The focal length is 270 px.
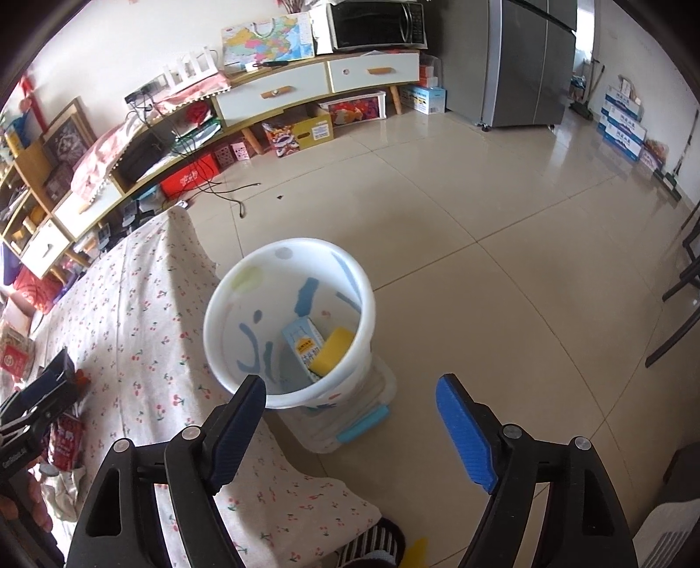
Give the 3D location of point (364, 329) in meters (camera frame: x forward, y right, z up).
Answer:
(0.240, 0.011, -0.020)

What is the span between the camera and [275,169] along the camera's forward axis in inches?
38.00

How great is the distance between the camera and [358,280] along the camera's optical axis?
0.265 m

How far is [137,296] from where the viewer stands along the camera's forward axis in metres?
0.290

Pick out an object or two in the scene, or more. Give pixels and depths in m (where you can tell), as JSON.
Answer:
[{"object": "cloth", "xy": [140, 306], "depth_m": 0.282}, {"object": "sponge", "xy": [333, 351], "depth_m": 0.355}, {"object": "clear box", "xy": [350, 419]}, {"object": "small blue carton", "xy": [303, 343], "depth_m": 0.398}, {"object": "bin", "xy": [245, 279], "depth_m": 0.314}]

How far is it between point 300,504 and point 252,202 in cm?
91.8

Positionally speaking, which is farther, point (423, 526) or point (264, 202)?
point (264, 202)

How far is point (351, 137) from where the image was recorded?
104.6cm

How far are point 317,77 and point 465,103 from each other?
0.759 m

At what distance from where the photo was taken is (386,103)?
1.118 m

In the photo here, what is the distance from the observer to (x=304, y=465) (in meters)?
0.452

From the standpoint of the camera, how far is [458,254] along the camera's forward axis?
0.657 meters

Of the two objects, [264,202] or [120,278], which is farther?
[264,202]

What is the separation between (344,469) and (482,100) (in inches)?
60.41

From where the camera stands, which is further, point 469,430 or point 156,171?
point 156,171

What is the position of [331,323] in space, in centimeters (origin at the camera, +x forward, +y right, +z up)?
(45.2, -3.3, -2.7)

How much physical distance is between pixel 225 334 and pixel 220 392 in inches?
2.85

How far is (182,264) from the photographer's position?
0.347 metres
